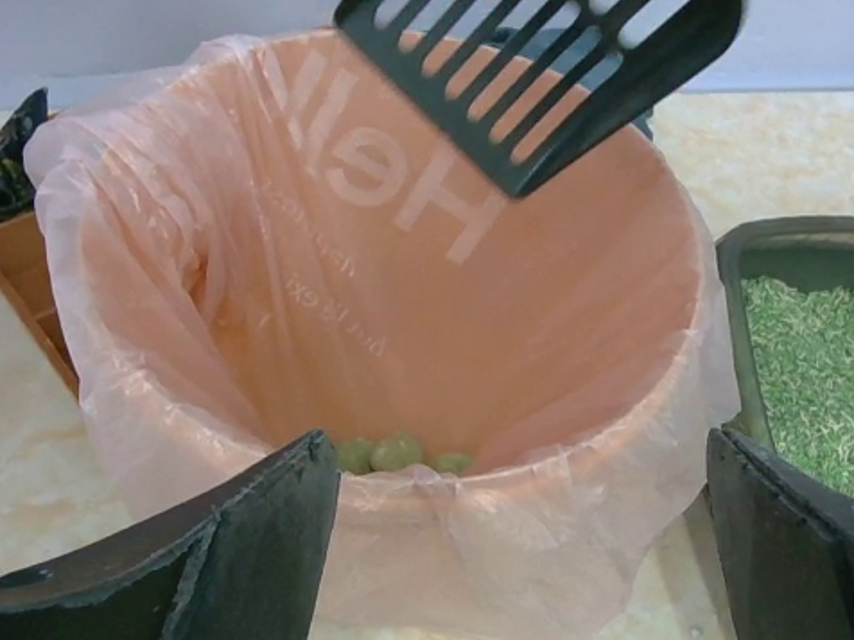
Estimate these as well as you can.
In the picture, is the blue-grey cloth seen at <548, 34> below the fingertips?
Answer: No.
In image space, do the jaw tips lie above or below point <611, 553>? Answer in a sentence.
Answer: In the image, the jaw tips are above point <611, 553>.
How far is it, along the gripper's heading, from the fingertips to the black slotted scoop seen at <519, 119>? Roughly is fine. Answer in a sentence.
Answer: Depth-wise, along the approach, the black slotted scoop seen at <519, 119> lies in front of the fingers by 16 centimetres.
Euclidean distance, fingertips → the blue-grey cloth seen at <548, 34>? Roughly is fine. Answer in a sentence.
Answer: The distance from the fingertips to the blue-grey cloth seen at <548, 34> is 16 centimetres.
